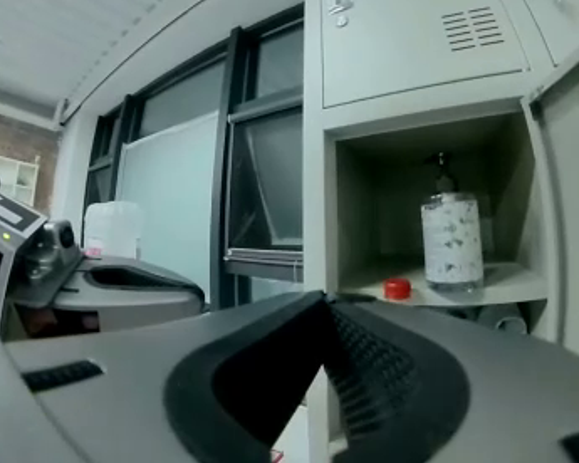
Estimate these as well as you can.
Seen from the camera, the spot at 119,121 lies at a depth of 228 cm.
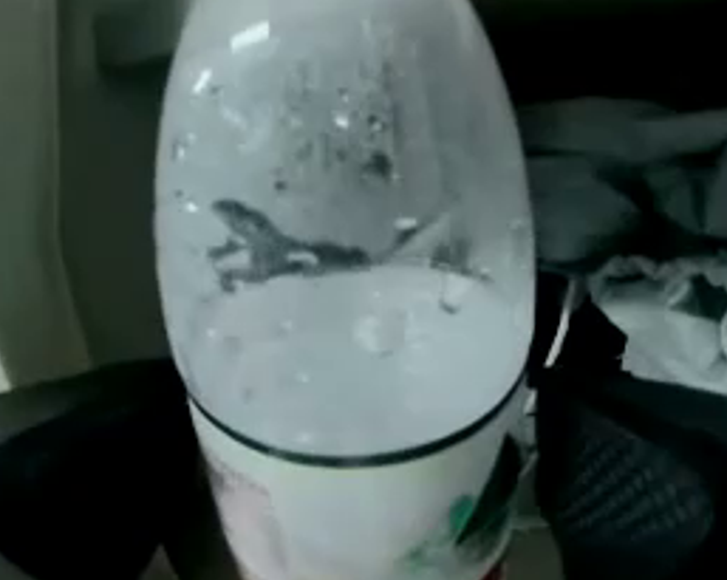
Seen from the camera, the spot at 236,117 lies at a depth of 5 cm.
